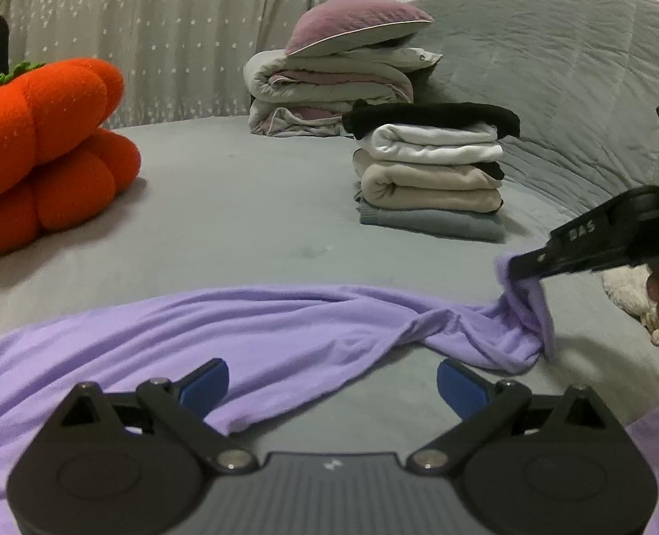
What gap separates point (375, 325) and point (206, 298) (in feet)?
0.43

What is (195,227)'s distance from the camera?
35.4cm

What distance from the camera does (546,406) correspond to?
73 mm

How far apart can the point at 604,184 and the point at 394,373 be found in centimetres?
62.7

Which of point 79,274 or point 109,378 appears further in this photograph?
point 79,274

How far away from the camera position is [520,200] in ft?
1.77

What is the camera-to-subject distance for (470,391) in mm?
101

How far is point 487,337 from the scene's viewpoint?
223 mm

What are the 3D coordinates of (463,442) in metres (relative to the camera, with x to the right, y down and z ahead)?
(0.029, 0.037, 0.061)

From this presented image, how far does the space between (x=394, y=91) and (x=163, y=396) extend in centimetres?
101.6

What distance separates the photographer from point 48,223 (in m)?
0.30

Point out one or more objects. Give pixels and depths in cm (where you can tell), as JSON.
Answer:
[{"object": "lilac shirt", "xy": [254, 325], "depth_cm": 22.3}, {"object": "grey bed", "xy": [246, 210], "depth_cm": 40.3}, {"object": "orange plush cushion", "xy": [44, 147]}]

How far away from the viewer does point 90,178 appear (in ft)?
1.09

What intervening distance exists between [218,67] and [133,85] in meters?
0.56

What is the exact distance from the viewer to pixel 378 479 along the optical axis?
2.01 inches

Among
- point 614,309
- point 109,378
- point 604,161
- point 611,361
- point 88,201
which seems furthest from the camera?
point 604,161

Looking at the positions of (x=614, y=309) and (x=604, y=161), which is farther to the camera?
(x=604, y=161)

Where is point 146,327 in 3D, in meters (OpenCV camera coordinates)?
(-0.131, 0.042, 0.210)
